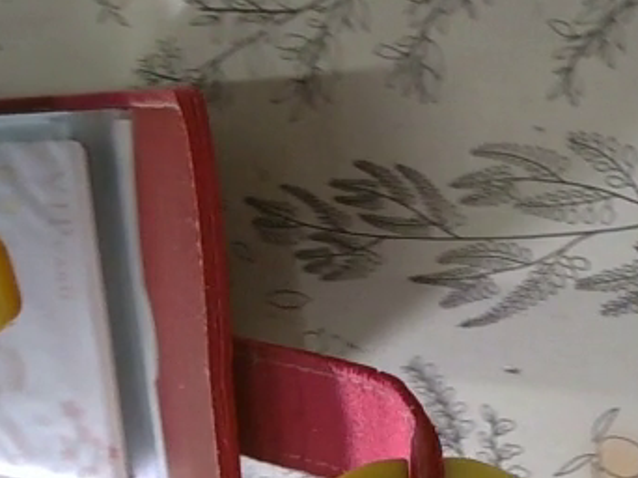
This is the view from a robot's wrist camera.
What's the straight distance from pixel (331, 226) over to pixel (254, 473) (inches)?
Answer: Straight line: 2.7 inches.
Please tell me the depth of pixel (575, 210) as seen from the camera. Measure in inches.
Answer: The camera is 5.1 inches from pixel (575, 210).
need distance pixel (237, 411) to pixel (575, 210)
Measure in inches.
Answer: Around 3.3 inches.
